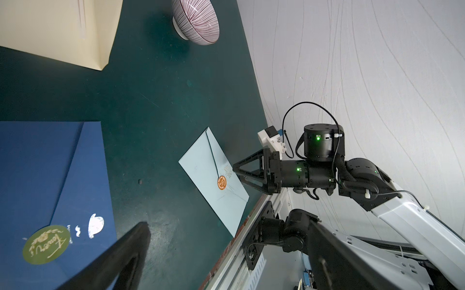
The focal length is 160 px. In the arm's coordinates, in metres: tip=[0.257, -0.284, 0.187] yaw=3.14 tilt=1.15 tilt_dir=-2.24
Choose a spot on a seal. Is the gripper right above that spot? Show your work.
Seal: pixel (222, 182)
Going straight down, the gripper lands at: (108, 215)
Offset right in the picture ≈ 0.215 m
Offset up in the picture ≈ 0.050 m
Picture right, in the arm's axes = (cos(yaw), sin(yaw)) = (cos(3.14), sin(3.14)) = (-1.000, 0.002)
Picture up, in the arm's axes = (-sin(yaw), cos(yaw)) = (-0.002, -1.000)
Move = offset right * picture right + offset up * picture up = 0.215 * (-1.000, 0.002) + 0.050 * (-0.002, -1.000) = (-0.215, -0.050) m
Target = tip + move = (0.257, -0.284) + (-0.215, -0.050) = (0.042, -0.334) m
Length of the move = sqrt((-0.215)^2 + (-0.050)^2) = 0.221 m
Lined up (within 0.02 m)? 0.221 >= 0.02, so no
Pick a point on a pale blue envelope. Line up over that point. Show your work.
Pale blue envelope: pixel (201, 163)
Going straight down, the gripper lands at: (108, 215)
Offset right in the picture ≈ 0.146 m
Offset up in the picture ≈ 0.082 m
Picture right, in the arm's axes = (cos(yaw), sin(yaw)) = (cos(3.14), sin(3.14)) = (-1.000, 0.002)
Picture up, in the arm's axes = (-sin(yaw), cos(yaw)) = (-0.002, -1.000)
Move = offset right * picture right + offset up * picture up = 0.146 * (-1.000, 0.002) + 0.082 * (-0.002, -1.000) = (-0.146, -0.082) m
Target = tip + move = (0.257, -0.284) + (-0.146, -0.082) = (0.111, -0.366) m
Length of the move = sqrt((-0.146)^2 + (-0.082)^2) = 0.167 m
Lined up to begin with (within 0.02 m)? 0.167 >= 0.02, so no
